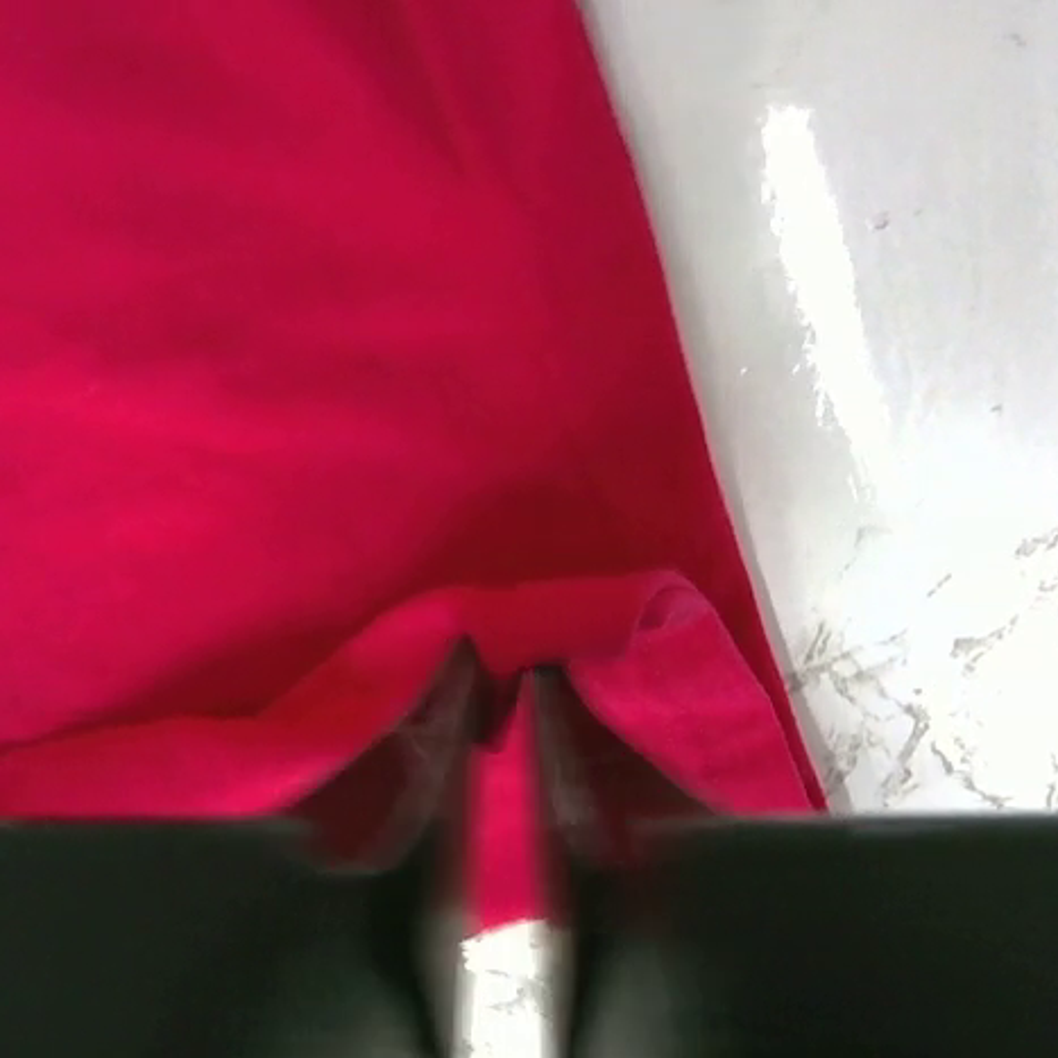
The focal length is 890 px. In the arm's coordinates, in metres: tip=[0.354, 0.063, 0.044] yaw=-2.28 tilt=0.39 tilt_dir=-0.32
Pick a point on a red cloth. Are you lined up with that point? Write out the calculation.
Red cloth: pixel (236, 370)
Where the gripper would land: (522, 579)
Gap right in the picture ≈ -0.055 m
Gap up in the picture ≈ 0.037 m
Picture right, in the arm's axes = (cos(yaw), sin(yaw)) = (cos(-2.28), sin(-2.28)) = (-0.651, -0.759)
Picture up, in the arm's axes = (-sin(yaw), cos(yaw)) = (0.759, -0.651)
Move = gap right × picture right + gap up × picture up = -0.055 × (-0.651, -0.759) + 0.037 × (0.759, -0.651) = (0.064, 0.018) m
Goal = tip + move = (0.354, 0.063) + (0.064, 0.018) = (0.418, 0.081) m
Length of the move = √(0.064² + 0.018²) = 0.066 m
Lined up (within 0.02 m)? 0.066 ≥ 0.02, so no
